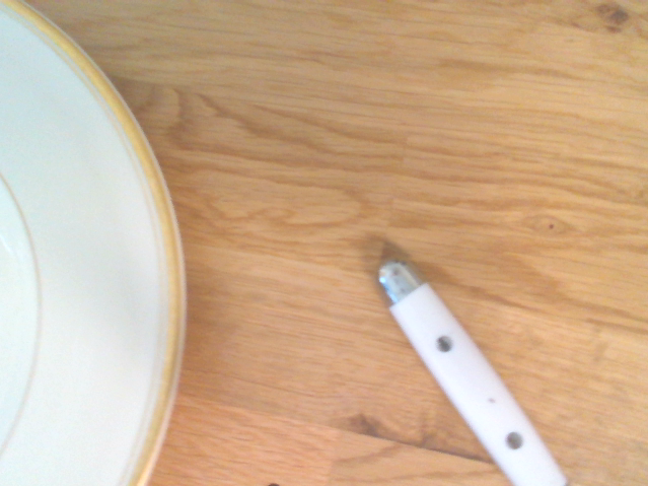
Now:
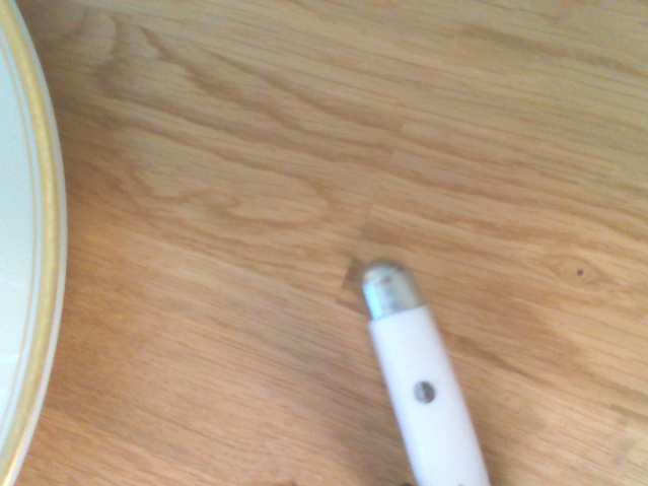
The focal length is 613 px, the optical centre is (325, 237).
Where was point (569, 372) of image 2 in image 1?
[555, 301]
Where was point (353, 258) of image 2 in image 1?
[385, 241]
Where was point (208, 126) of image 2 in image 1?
[260, 160]
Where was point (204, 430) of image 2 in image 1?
[293, 386]
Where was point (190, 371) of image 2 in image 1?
[275, 344]
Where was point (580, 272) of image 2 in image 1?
[551, 226]
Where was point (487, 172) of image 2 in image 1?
[473, 164]
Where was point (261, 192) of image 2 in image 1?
[307, 203]
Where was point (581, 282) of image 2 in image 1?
[553, 233]
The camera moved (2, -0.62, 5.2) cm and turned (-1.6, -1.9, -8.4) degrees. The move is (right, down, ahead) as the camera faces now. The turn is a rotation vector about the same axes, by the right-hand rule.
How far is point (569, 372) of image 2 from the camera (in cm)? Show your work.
Match in image 1: (555, 301)
Lens distortion: small
Without the rotation = (555, 301) rotated by (1.6, 1.9, 8.4) degrees = (567, 319)
Parallax in y = 319 - 372 = -53 px
Pixels from centre = 319 - 237 = 82 px
Depth = (focal length * move down - pixels from centre * move ahead) / parallax = (613 * (-0.62) - 82 * 5.2) / (-53) = (-380.06 - 426.4) / (-53) = -806.46 / (-53) = 15.2 cm
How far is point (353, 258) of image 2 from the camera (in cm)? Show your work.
Match in image 1: (385, 241)
Lens distortion: small
Without the rotation = (385, 241) rotated by (1.6, 1.9, 8.4) degrees = (406, 234)
Parallax in x = 406 - 353 = 53 px
Pixels from centre = 406 - 325 = 81 px
Depth = (focal length * move right - pixels from centre * move ahead) / parallax = (613 * 2 - 81 * 5.2) / 53 = (1226 - 421.2) / 53 = 804.8 / 53 = 15.2 cm
